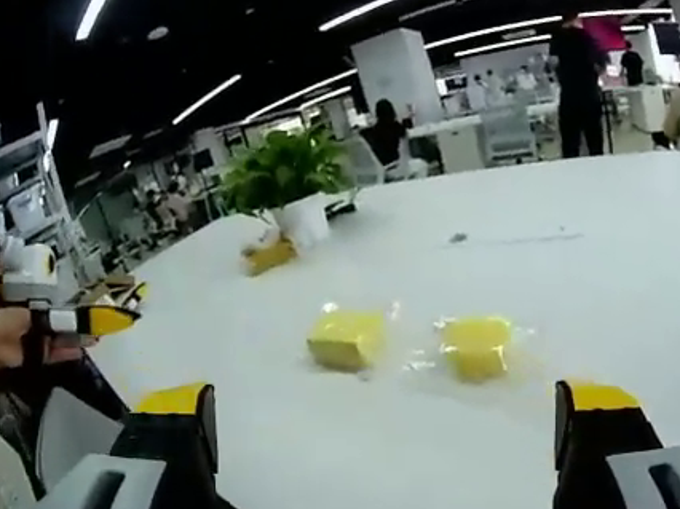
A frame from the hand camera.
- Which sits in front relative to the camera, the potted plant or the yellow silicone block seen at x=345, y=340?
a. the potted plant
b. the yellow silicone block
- b
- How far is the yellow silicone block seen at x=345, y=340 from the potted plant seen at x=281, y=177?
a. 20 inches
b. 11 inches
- a
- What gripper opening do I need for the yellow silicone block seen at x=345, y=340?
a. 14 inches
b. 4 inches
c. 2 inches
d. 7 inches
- b
